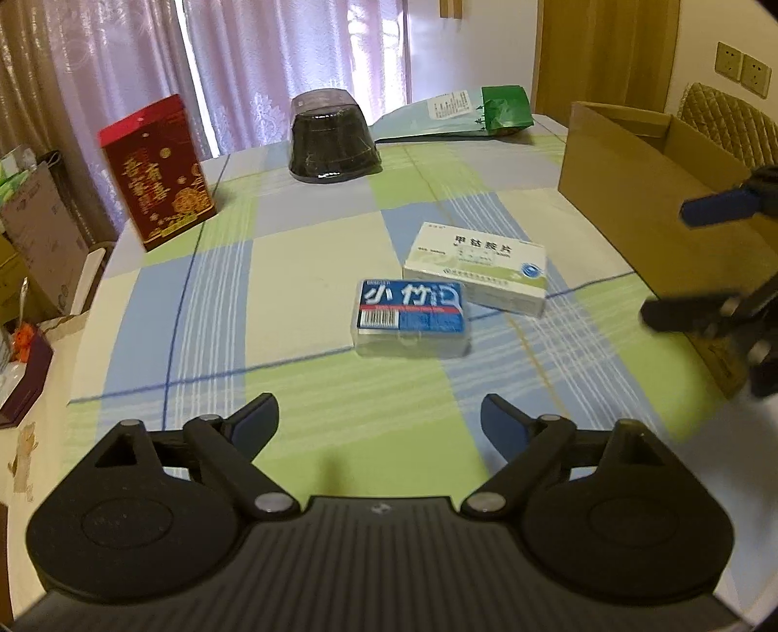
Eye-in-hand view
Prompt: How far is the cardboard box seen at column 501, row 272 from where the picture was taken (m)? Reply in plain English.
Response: The camera sees the cardboard box seen at column 501, row 272 at a depth of 0.284m.

